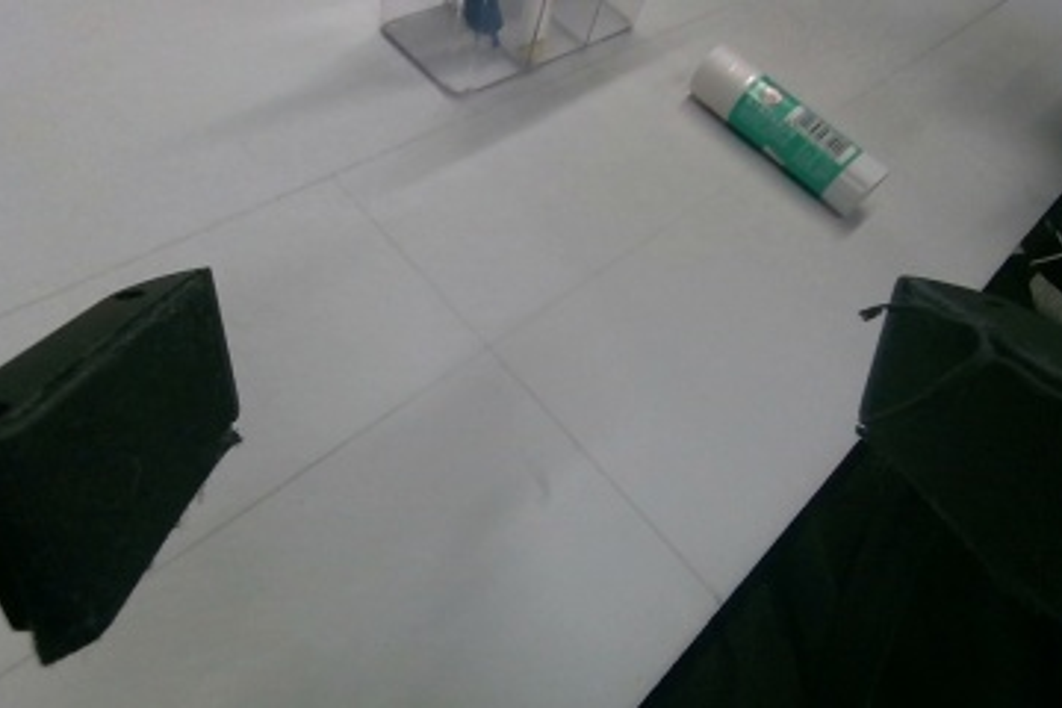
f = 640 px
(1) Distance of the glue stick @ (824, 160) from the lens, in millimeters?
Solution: That's 280 mm.
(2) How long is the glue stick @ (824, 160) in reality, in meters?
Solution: Best guess, 0.095 m.
